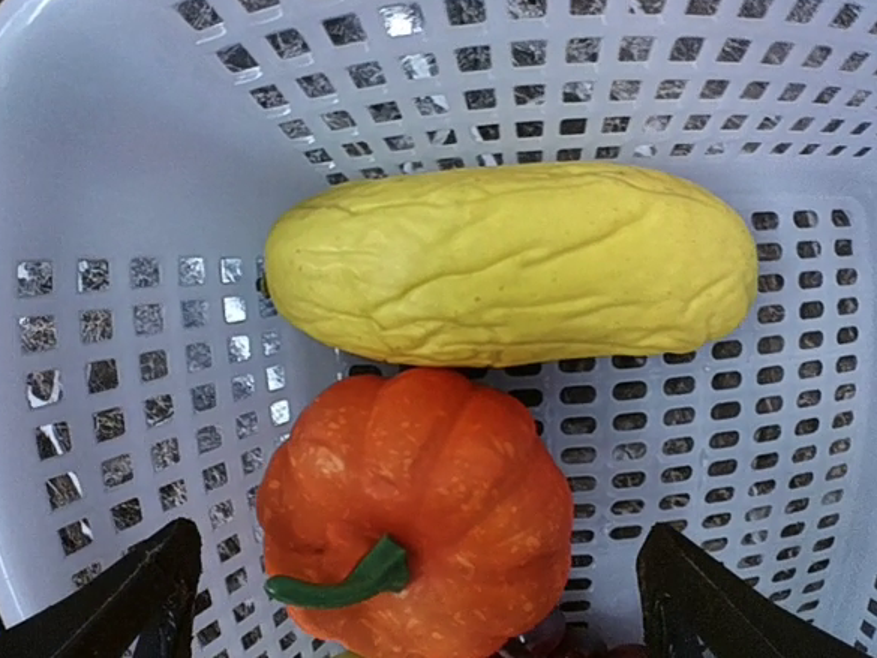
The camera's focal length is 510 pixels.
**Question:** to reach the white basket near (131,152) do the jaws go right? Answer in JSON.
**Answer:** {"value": false}

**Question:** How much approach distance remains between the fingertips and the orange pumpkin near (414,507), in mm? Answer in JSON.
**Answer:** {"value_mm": 7}

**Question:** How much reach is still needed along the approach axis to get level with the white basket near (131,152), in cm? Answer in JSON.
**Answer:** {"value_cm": 3.0}

